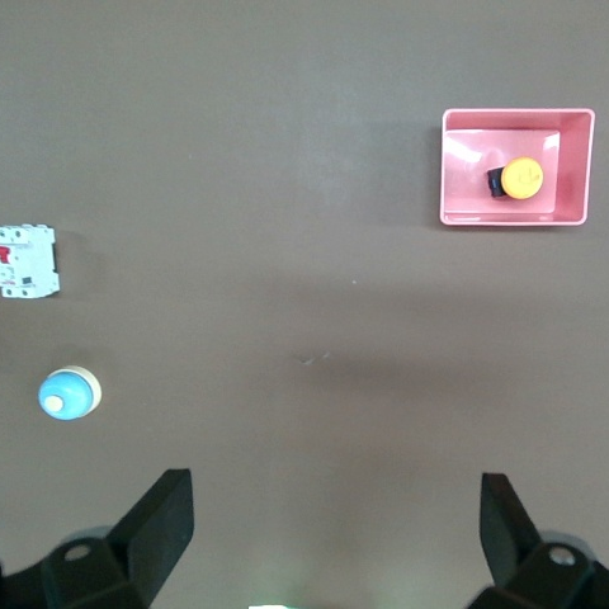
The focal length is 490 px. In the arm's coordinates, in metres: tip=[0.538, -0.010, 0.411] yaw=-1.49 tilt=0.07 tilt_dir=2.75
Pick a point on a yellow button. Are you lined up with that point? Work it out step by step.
Yellow button: pixel (520, 178)
Spot straight below the gripper: (372, 292)
Gap right in the image ≈ 0.143 m
Gap up in the image ≈ 0.122 m
Image right, in the arm's axes = (cos(yaw), sin(yaw)) = (cos(-1.49), sin(-1.49)) = (0.081, -0.997)
Image up, in the arm's axes = (-sin(yaw), cos(yaw)) = (0.997, 0.081)
Move = gap right * image right + gap up * image up = 0.143 * (0.081, -0.997) + 0.122 * (0.997, 0.081) = (0.133, -0.133) m
Goal = tip + move = (0.538, -0.010) + (0.133, -0.133) = (0.671, -0.143) m
Length of the move = sqrt(0.133^2 + (-0.133)^2) = 0.188 m
Lined up (within 0.02 m)? 0.188 >= 0.02, so no
